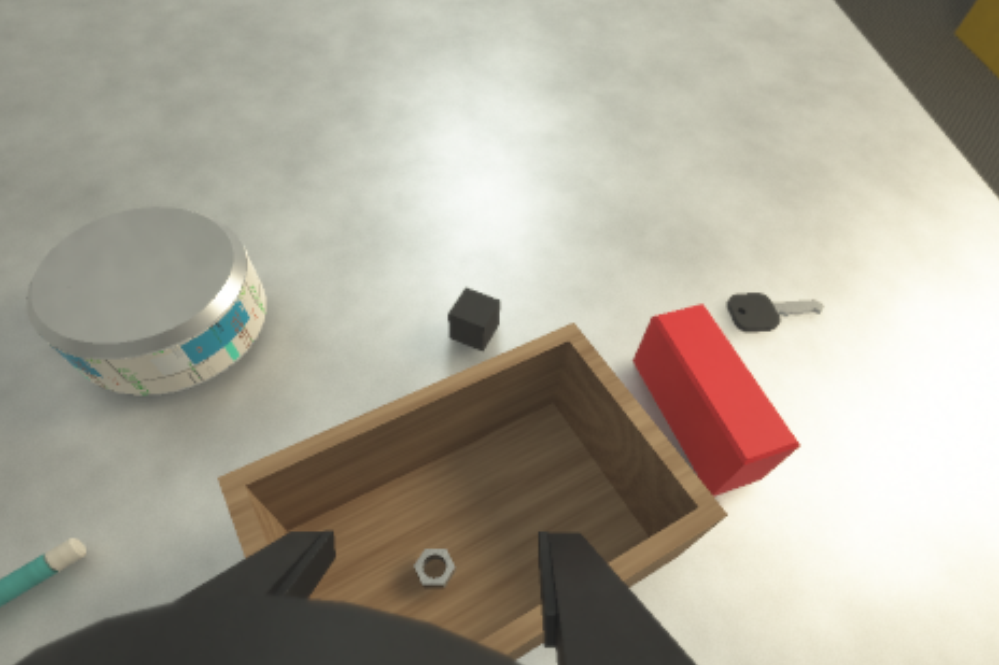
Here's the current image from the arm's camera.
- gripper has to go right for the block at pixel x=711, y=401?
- Yes.
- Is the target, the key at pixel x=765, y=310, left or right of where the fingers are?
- I'd say right.
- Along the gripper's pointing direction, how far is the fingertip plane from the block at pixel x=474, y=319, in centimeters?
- The block at pixel x=474, y=319: 12.0 centimeters.
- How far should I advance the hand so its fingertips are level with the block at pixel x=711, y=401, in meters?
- About 0.079 meters along the axis.
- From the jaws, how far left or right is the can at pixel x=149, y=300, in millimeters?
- 127 millimeters to the left, approximately.
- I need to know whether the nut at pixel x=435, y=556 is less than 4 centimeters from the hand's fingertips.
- No.
